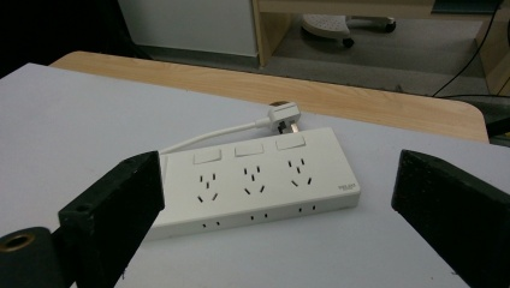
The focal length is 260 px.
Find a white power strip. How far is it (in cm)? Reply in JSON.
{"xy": [278, 177], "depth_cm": 24.7}
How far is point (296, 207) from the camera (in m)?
0.231
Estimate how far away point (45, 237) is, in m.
0.055
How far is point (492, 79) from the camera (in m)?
1.256
